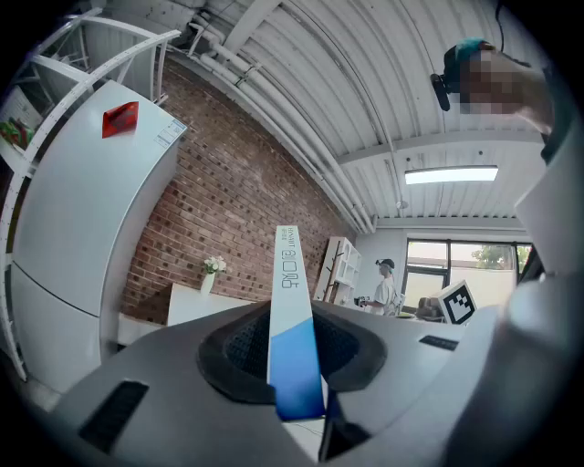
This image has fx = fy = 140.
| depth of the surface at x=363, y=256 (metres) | 2.75 |
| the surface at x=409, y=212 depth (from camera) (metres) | 2.33 |
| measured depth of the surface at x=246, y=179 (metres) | 1.25 |
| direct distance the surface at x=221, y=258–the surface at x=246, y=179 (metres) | 0.77 |
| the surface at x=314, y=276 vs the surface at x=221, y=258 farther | surface at x=314, y=276 |
